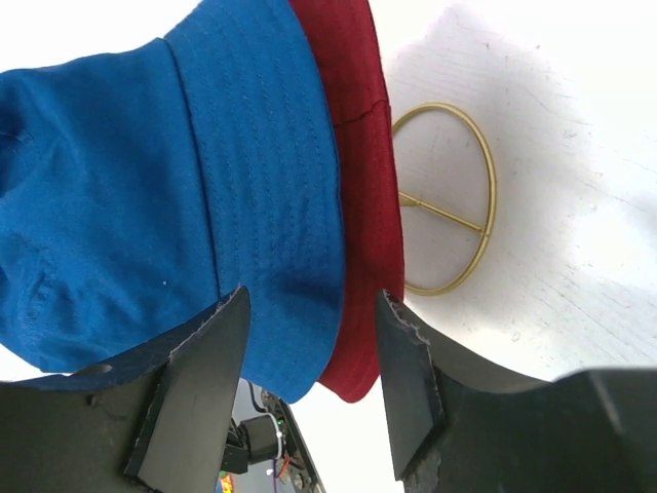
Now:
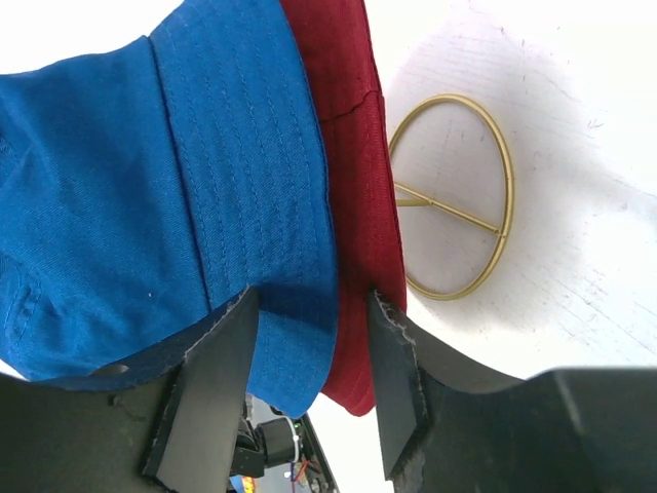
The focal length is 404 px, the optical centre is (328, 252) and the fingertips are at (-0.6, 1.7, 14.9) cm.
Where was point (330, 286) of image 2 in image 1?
[337, 277]
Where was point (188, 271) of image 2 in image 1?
[202, 261]
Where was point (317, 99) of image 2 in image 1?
[330, 106]
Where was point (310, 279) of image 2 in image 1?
[318, 271]
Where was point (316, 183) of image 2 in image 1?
[328, 182]
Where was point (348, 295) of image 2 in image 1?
[353, 286]
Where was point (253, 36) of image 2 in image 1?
[273, 48]
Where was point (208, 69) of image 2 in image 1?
[230, 75]
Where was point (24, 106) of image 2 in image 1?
[53, 101]
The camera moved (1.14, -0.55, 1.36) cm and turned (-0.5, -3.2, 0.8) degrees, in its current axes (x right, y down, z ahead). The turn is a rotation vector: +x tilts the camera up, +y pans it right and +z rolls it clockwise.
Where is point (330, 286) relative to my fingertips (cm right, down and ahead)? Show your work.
In image 1: (337, 277)
Lens distortion: small
Corrected for the turn = (337, 277) rotated by (0.5, 3.2, -0.8) degrees = (360, 273)
Shift in x = 360 - 330 = 30 px
Pixels from centre = 360 - 328 = 32 px
Depth = (focal length × move right - pixels from centre × move ahead) / shift = (404 × 1.14 - 32 × 1.36) / 30 = (460.56 - 43.52) / 30 = 417.04 / 30 = 13.9 cm
Right of the camera = (x - centre x) × depth / focal length = (330 - 328) × 13.9 / 404 = 0.1 cm
Down from the camera = (y - centre y) × depth / focal length = (286 - 252) × 13.9 / 404 = 1.2 cm
From the fingertips = (right, down, depth) - fingertips = (0.1, 1.2, 13.9) - (-0.6, 1.7, 14.9) = (0.7, -0.5, -1.0) cm
Would the fingertips close on that exact spot? maybe
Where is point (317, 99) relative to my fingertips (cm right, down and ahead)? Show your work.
In image 1: (330, 106)
Lens distortion: small
Corrected for the turn = (330, 106) rotated by (0.5, 3.2, -0.8) degrees = (351, 102)
Shift in x = 351 - 317 = 34 px
Pixels from centre = 351 - 328 = 23 px
Depth = (focal length × move right - pixels from centre × move ahead) / shift = (404 × 1.14 - 23 × 1.36) / 34 = (460.56 - 31.28) / 34 = 429.28 / 34 = 12.6 cm
Right of the camera = (x - centre x) × depth / focal length = (317 - 328) × 12.6 / 404 = -0.3 cm
Down from the camera = (y - centre y) × depth / focal length = (99 - 252) × 12.6 / 404 = -4.8 cm
From the fingertips = (right, down, depth) - fingertips = (-0.3, -4.8, 12.6) - (-0.6, 1.7, 14.9) = (0.3, -6.5, -2.3) cm
Would the fingertips close on that exact spot? no
